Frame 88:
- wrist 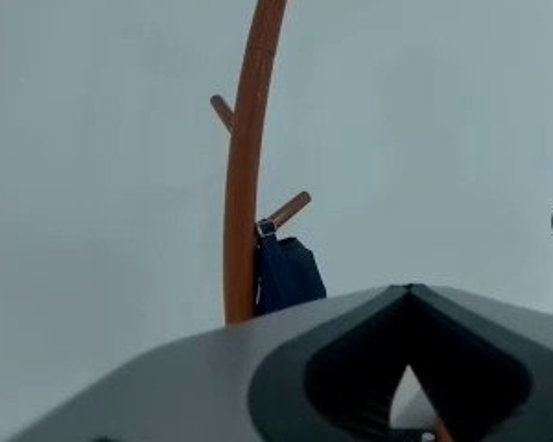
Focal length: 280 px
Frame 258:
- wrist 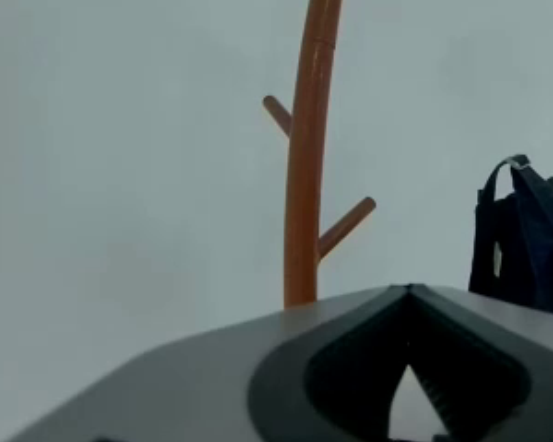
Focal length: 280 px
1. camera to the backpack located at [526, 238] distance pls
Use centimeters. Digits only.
15.8
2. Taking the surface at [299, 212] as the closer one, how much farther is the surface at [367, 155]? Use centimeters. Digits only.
48.4
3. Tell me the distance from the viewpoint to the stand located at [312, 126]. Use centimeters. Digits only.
23.0
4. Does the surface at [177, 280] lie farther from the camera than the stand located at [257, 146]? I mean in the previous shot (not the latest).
Yes
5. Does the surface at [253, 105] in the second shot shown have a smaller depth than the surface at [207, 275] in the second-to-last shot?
Yes
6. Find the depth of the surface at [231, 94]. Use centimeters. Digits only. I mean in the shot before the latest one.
86.9
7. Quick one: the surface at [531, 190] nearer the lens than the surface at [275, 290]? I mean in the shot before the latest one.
No
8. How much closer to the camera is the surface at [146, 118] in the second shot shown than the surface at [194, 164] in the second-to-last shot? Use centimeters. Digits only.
22.8
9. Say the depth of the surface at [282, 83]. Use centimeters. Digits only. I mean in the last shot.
77.4
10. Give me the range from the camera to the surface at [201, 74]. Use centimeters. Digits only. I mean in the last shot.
64.7
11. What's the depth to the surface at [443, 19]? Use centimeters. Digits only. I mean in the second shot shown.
53.3
